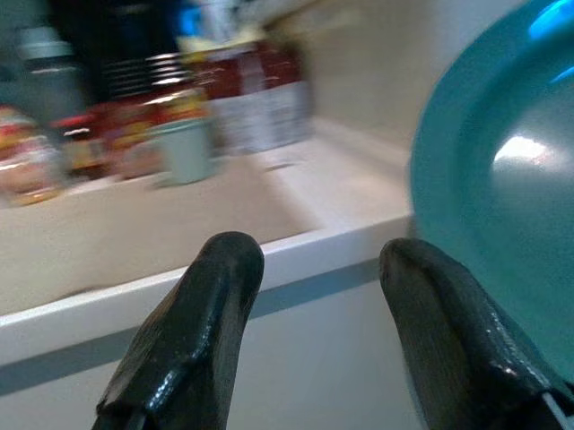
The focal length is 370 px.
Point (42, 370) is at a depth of 0.262 metres.
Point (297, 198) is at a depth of 0.382 metres.
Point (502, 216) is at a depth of 0.207 metres.
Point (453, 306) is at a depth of 0.067 metres.
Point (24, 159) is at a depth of 0.517 metres.
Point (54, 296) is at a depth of 0.276 metres.
